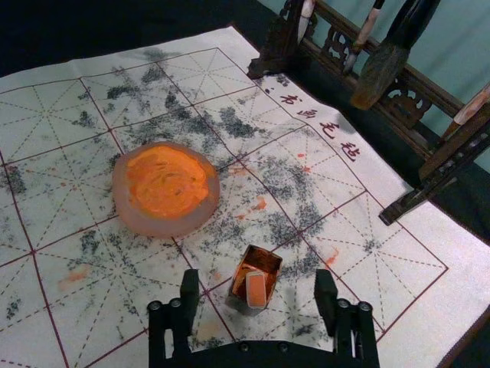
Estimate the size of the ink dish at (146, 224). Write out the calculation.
Real size: about 9.3 cm
Edge pixels: (112, 190), (219, 190)
Size in the image = 219 - 112 = 107 px
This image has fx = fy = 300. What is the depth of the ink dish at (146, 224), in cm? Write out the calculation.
Distance from the camera = focal length * real size / size in the image = 300 * 9.3 / 107 = 26.1 cm
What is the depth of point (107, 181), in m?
0.282
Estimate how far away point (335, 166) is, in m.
0.322
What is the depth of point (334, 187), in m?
0.309
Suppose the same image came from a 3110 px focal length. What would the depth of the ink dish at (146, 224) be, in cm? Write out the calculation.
Distance from the camera = focal length * real size / size in the image = 3110 * 9.3 / 107 = 270.3 cm
